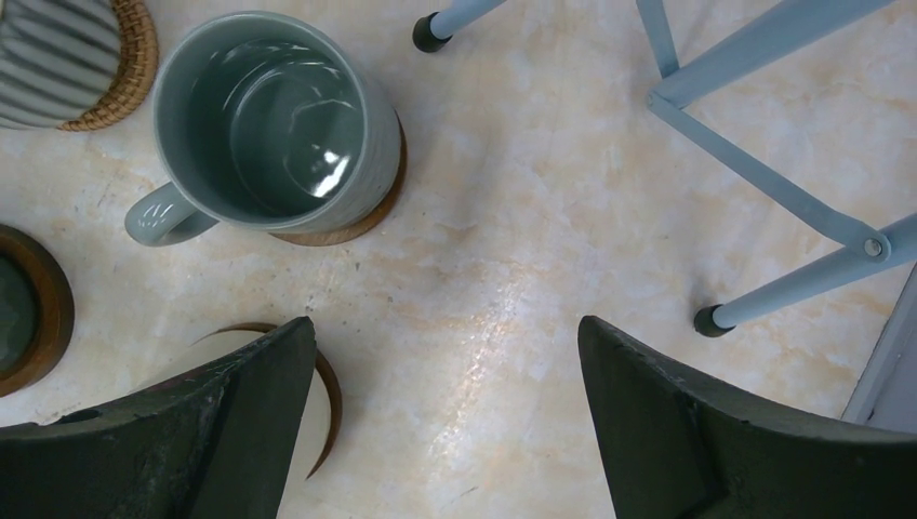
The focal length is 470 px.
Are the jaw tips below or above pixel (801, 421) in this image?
In the image, the jaw tips are above pixel (801, 421).

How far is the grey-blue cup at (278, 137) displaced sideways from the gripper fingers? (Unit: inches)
Approximately 4.0 in left.

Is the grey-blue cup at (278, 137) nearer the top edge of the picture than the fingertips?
Yes.

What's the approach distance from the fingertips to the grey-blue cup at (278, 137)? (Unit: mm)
Close to 151 mm.

